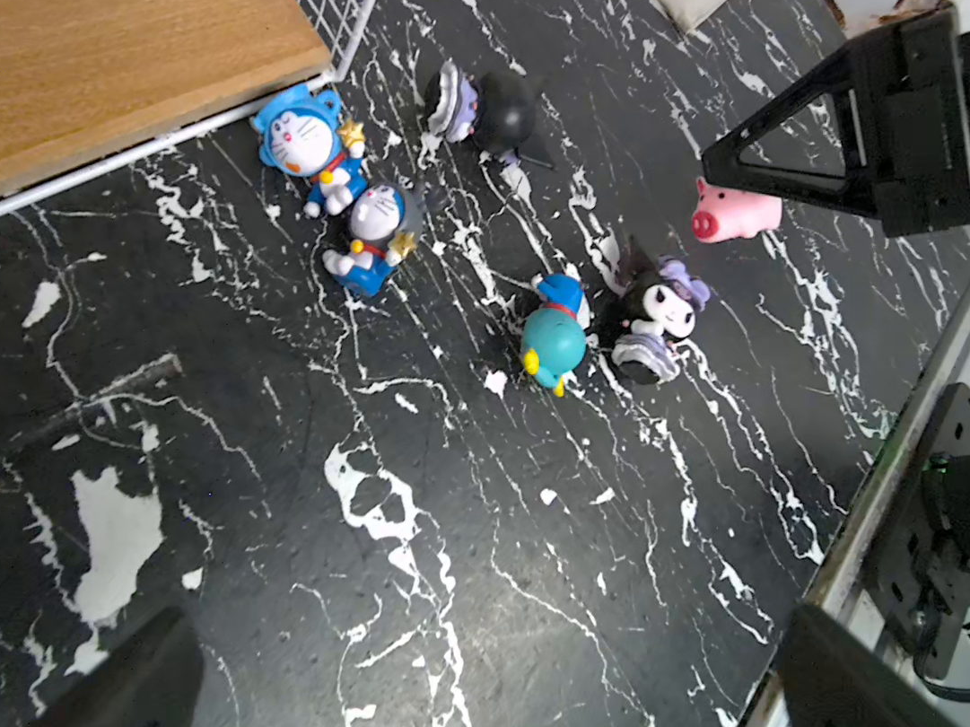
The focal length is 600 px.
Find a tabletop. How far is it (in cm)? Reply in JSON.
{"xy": [471, 639], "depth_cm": 22.8}
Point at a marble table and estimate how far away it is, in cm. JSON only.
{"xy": [301, 565], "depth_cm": 20.8}
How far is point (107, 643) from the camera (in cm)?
17.7
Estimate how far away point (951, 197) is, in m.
0.195
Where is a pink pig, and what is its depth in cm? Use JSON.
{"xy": [733, 215], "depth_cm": 28.1}
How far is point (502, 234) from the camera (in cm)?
29.0
